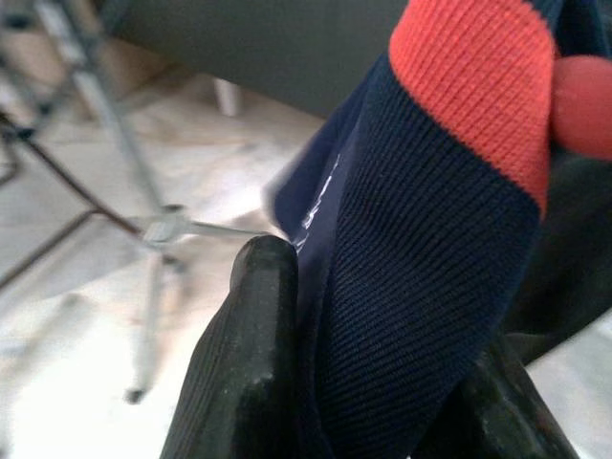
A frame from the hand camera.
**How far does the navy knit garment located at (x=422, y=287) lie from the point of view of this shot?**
0.058m

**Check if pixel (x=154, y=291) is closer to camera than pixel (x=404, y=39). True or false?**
false

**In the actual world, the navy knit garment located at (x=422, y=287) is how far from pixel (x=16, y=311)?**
1.011m

